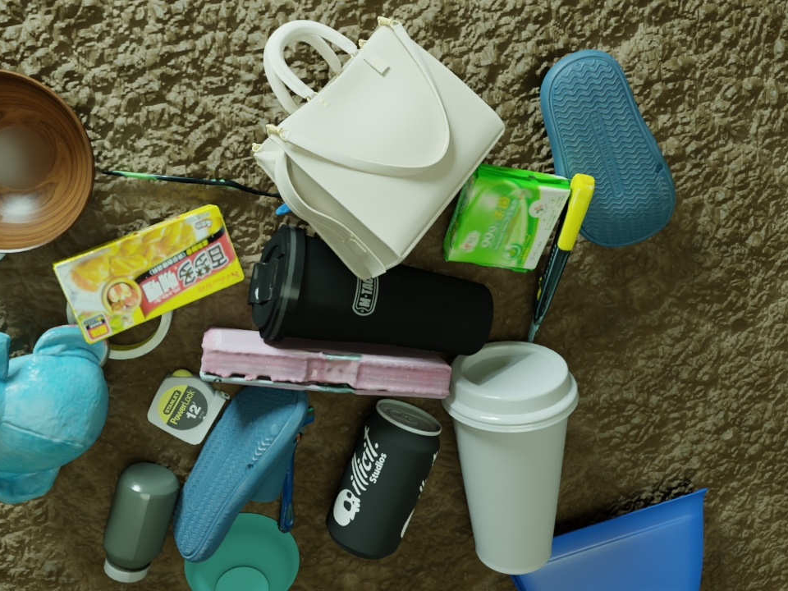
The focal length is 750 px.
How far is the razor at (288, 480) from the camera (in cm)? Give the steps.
Opposite edges: (309, 406), (283, 533)
Real size across the view ≈ 13.4 cm
Size in pixels = √((309 − 283)² + (533 − 406)²) = 130 px
Distance = focal length × real size / size in pixels = 750 × 13.4 / 130 = 77.3 cm
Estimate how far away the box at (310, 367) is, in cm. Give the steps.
Opposite edges: (202, 353), (451, 378)
Real size across the view ≈ 23.8 cm
Size in pixels = √((451 − 202)² + (378 − 353)²) = 250 px
Distance = focal length × real size / size in pixels = 750 × 23.8 / 250 = 71.4 cm
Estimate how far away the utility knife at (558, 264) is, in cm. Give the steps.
Opposite edges: (585, 174), (532, 341)
Real size across the view ≈ 17.2 cm
Size in pixels = √((585 − 532)² + (341 − 174)²) = 175 px
Distance = focal length × real size / size in pixels = 750 × 17.2 / 175 = 73.7 cm
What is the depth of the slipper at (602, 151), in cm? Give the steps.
Opposite edges: (564, 56), (641, 240)
Real size across the view ≈ 19.2 cm
Size in pixels = √((641 − 564)² + (240 − 56)²) = 199 px
Distance = focal length × real size / size in pixels = 750 × 19.2 / 199 = 72.4 cm
